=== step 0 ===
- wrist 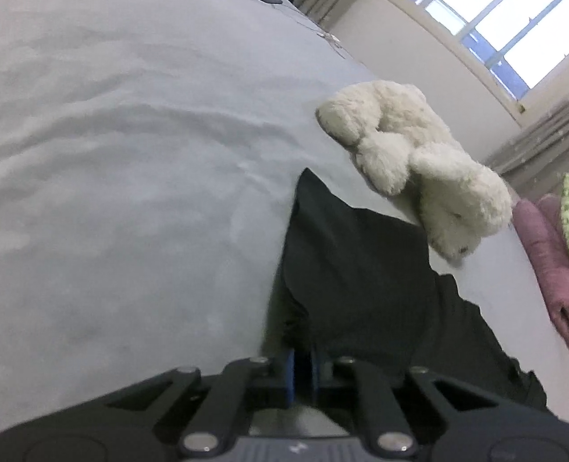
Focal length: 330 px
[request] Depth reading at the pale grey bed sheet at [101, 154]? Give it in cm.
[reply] 15.6 centimetres.
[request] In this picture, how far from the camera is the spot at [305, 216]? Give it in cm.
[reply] 21.8 centimetres.
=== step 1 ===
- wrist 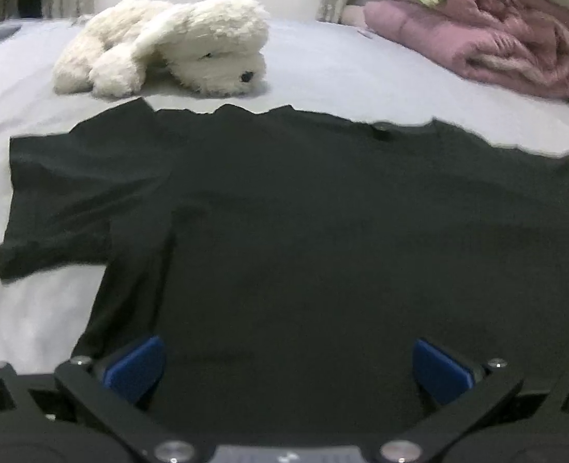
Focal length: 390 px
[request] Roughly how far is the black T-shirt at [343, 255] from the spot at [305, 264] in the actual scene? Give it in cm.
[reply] 2.2 centimetres.
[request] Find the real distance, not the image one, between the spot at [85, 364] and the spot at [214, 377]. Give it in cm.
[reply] 5.0 centimetres.
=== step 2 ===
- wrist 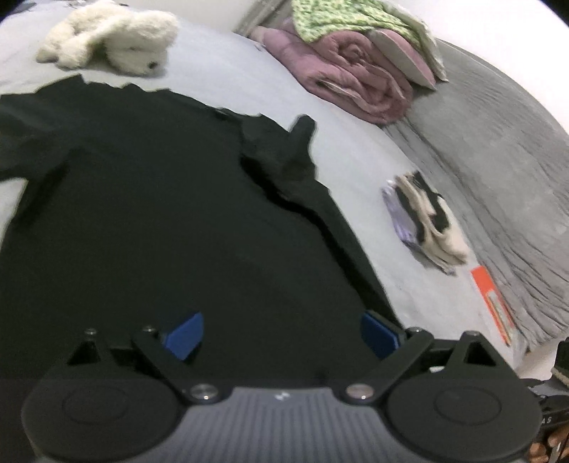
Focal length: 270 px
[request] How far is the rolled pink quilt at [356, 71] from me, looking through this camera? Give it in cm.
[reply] 76.9 centimetres.
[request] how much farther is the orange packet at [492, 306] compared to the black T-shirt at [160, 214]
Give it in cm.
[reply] 33.5 centimetres.
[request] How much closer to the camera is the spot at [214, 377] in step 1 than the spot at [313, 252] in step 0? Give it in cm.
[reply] 7.5 centimetres.
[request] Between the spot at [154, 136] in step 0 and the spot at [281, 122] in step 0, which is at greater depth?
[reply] The spot at [281, 122] in step 0.
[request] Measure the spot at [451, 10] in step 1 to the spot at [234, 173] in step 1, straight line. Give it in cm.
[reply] 83.1 centimetres.
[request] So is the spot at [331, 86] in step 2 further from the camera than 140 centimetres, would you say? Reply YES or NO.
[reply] NO.
